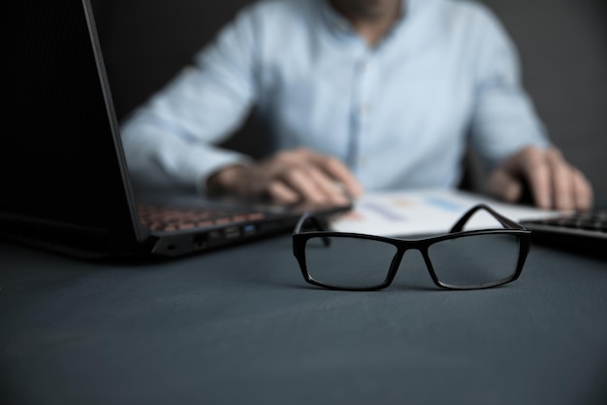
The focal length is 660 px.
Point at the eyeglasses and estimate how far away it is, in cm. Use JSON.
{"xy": [388, 254], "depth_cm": 45.4}
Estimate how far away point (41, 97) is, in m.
0.406
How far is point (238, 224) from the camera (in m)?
0.473
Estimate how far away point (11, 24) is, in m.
0.413
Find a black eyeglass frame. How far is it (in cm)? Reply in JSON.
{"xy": [415, 245], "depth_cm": 37.9}
